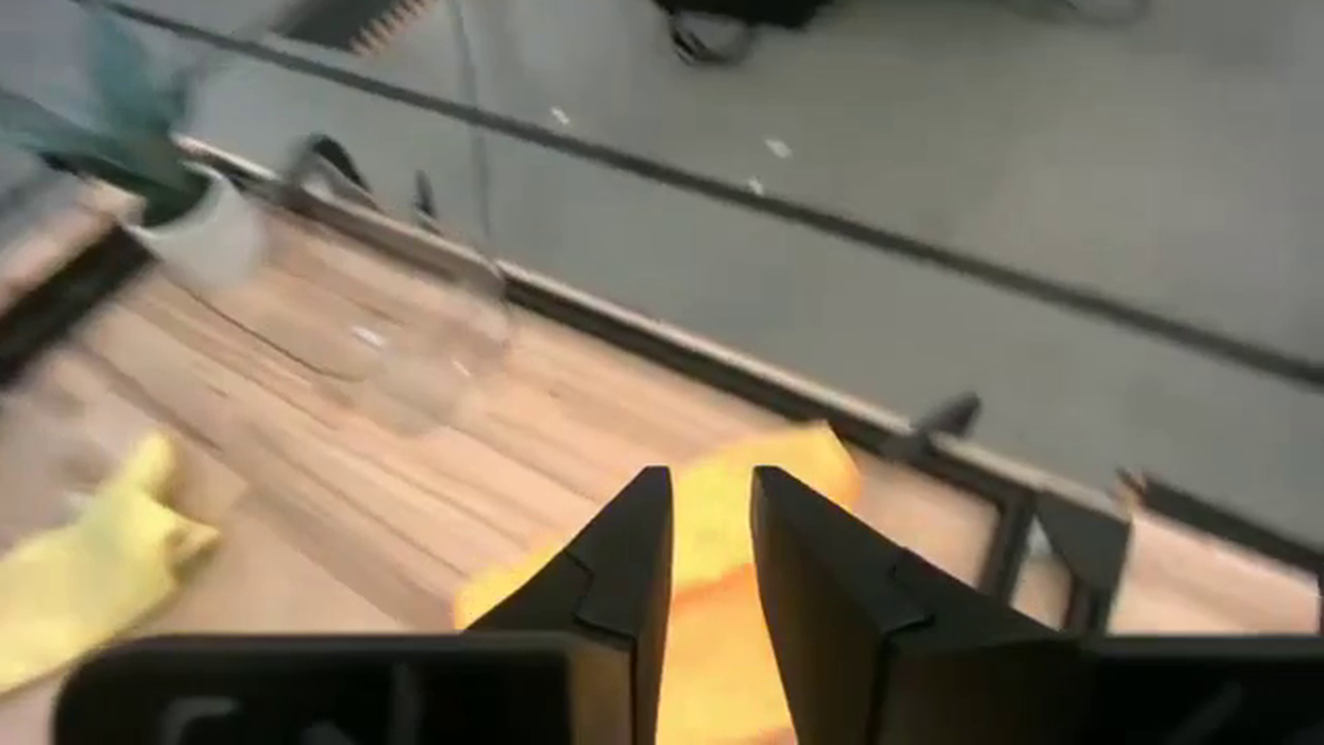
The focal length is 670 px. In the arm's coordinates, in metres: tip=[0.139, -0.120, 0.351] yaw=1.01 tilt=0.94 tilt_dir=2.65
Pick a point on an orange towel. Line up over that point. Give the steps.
Orange towel: pixel (712, 526)
Where the gripper would land: (738, 729)
Gap right in the image ≈ -0.009 m
Gap up in the image ≈ 0.125 m
Image right, in the arm's axes = (cos(yaw), sin(yaw)) = (cos(1.01), sin(1.01)) = (0.532, 0.847)
Image up, in the arm's axes = (-sin(yaw), cos(yaw)) = (-0.847, 0.532)
Move = gap right · image right + gap up · image up = -0.009 · (0.532, 0.847) + 0.125 · (-0.847, 0.532) = (-0.111, 0.059) m
New position = tip + move = (0.139, -0.120) + (-0.111, 0.059) = (0.028, -0.061) m
Distance to move = √((-0.111)² + 0.059²) = 0.126 m
Lined up before the move (within 0.02 m)? 0.126 ≥ 0.02, so no
